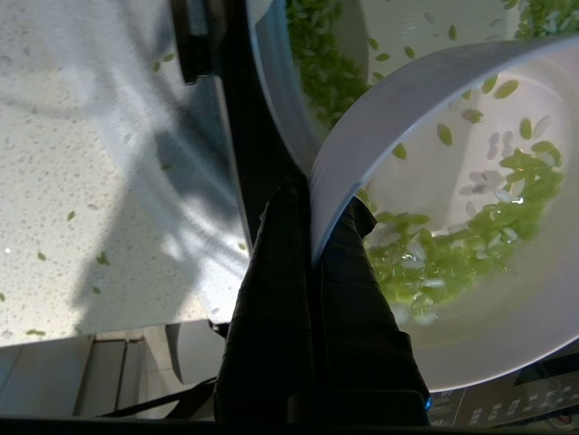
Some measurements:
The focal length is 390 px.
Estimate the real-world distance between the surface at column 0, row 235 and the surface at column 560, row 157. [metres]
Just about 0.374 m.
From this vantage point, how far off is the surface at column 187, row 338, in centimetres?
Roughly 124.4 cm from the viewpoint.
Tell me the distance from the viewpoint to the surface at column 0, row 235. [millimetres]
I'd say 299 mm.
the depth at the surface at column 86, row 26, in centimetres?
About 25.0 cm.
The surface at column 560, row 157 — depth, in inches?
Approximately 6.9 in.
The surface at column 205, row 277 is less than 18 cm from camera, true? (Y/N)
N
